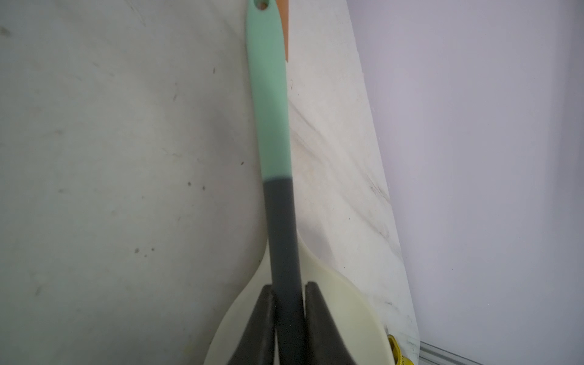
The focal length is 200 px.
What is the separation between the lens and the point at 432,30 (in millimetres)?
254

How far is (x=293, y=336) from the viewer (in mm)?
77

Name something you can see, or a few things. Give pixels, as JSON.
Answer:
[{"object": "dark grey skimmer", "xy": [280, 221]}, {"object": "cream spoon", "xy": [341, 303]}]

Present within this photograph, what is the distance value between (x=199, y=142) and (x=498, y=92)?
1.140 feet

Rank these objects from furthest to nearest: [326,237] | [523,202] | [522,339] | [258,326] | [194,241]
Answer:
[522,339]
[523,202]
[326,237]
[194,241]
[258,326]

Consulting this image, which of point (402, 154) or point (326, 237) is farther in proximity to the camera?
point (402, 154)

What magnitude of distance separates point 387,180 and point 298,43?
0.940 feet

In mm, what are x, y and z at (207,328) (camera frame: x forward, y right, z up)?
(104, -41, -71)

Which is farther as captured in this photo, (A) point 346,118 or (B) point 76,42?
(A) point 346,118

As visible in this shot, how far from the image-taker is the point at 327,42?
217 millimetres

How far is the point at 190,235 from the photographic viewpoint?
0.325ft

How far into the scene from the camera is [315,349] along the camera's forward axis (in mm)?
62

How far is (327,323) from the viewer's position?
0.069 m

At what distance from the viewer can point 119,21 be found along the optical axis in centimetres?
8.1

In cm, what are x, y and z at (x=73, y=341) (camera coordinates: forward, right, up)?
(6.8, -7.2, -5.1)

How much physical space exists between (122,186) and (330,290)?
0.113m

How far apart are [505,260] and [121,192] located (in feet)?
1.706

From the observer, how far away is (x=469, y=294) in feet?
1.347
